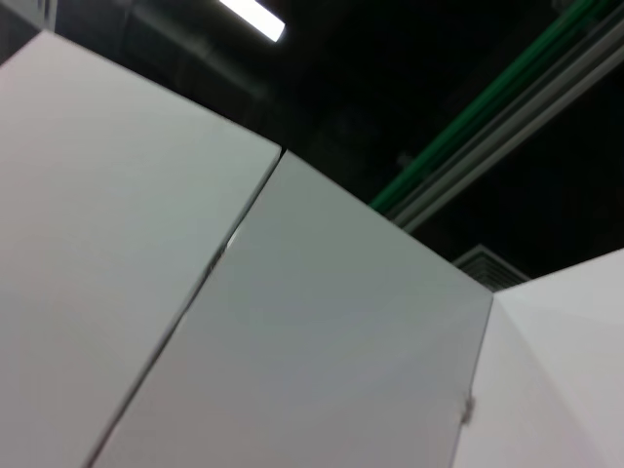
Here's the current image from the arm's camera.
Q1. From this vantage point, how far off is the surface at (x=493, y=69) (centimetres)? Reply in plain English.
A1. Roughly 253 cm.

Q2. From this vantage point, how far off is the surface at (x=252, y=125) (centimetres)? Reply in plain English.
A2. Roughly 341 cm.

Q3. From this vantage point, how far off is the surface at (x=523, y=235) (centimetres)? Reply in plain English.
A3. Roughly 292 cm.

Q4. From this vantage point, how far off is the surface at (x=273, y=25) (centimetres)? Reply in plain English.
A4. Roughly 260 cm.

Q5. From this vantage point, how far off is the surface at (x=58, y=191) (centimetres)? Reply in plain English.
A5. Roughly 73 cm.

Q6. From this vantage point, how far off is the surface at (x=558, y=224) (centimetres)? Reply in plain English.
A6. Roughly 276 cm.

